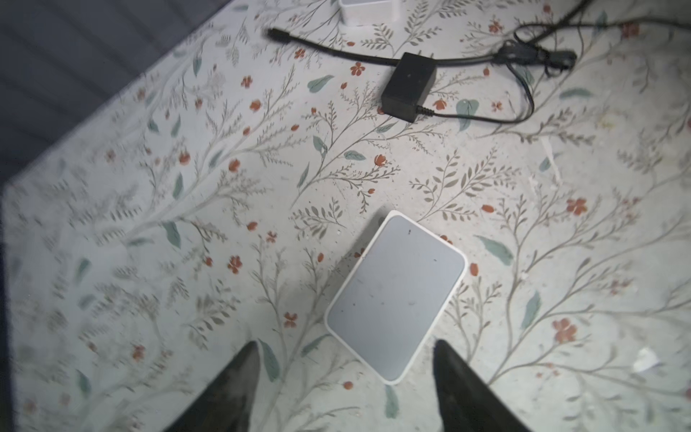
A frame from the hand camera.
### Estimate the black adapter's real width, not how big it looks in the image.
a: 38 millimetres
b: 25 millimetres
c: 58 millimetres
a

